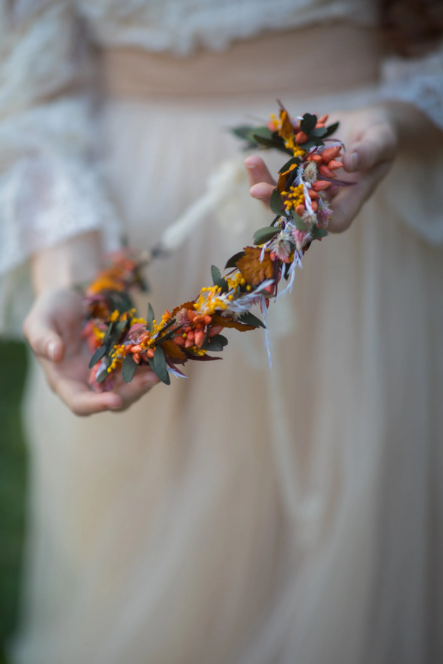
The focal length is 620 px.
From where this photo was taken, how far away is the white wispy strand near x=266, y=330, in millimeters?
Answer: Approx. 441 mm
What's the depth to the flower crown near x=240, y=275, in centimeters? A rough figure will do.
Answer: Approx. 44 cm
